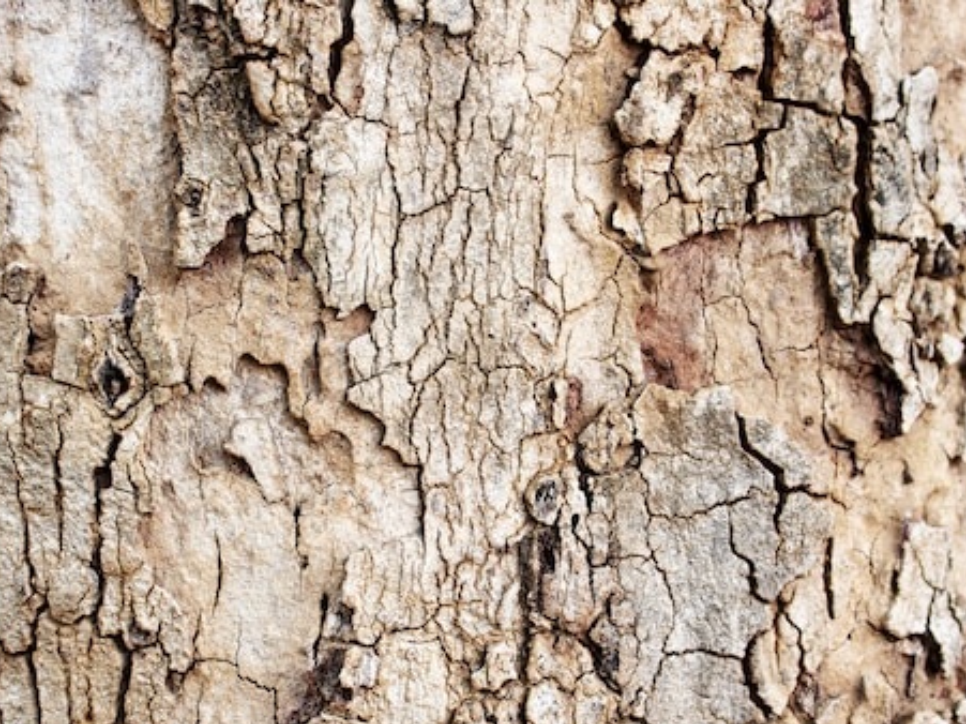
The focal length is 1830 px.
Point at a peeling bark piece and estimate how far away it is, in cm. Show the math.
Location: (808, 166)
Edges: (780, 215), (834, 118)
Size in pixels = √((834 − 780)² + (215 − 118)²) = 111 px
Real size ≈ 2.6 cm
Distance from the camera = focal length × real size ÷ size in pixels = 1830 × 2.6 ÷ 111 = 42.9 cm
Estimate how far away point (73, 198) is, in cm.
43.2
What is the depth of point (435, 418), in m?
0.428
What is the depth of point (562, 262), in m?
0.428
